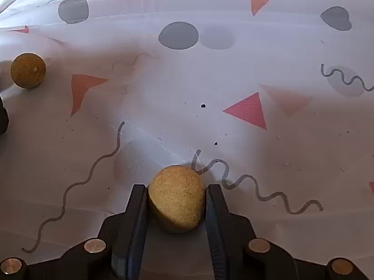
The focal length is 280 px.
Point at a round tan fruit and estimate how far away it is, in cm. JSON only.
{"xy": [176, 198], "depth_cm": 10.8}
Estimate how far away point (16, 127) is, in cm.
15.9
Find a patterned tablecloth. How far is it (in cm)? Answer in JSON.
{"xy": [273, 55], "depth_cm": 18.5}
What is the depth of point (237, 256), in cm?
7.4
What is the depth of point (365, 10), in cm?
19.4
